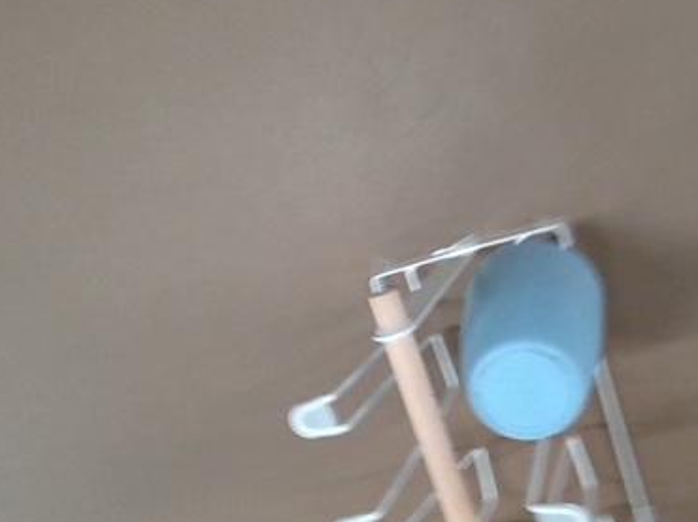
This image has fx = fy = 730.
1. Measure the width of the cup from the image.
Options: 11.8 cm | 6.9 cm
6.9 cm
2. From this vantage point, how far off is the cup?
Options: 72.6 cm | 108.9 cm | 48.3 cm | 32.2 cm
32.2 cm
